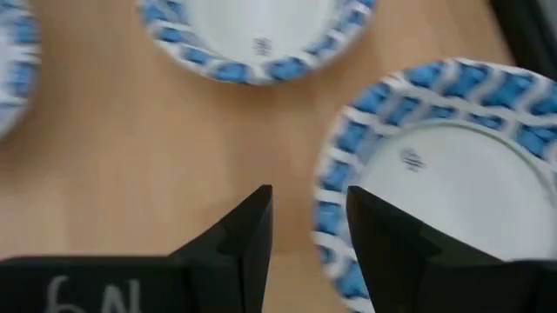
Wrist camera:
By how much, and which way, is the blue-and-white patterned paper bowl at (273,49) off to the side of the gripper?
1.4 centimetres left.
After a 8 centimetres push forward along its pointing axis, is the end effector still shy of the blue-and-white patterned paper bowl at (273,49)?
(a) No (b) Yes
b
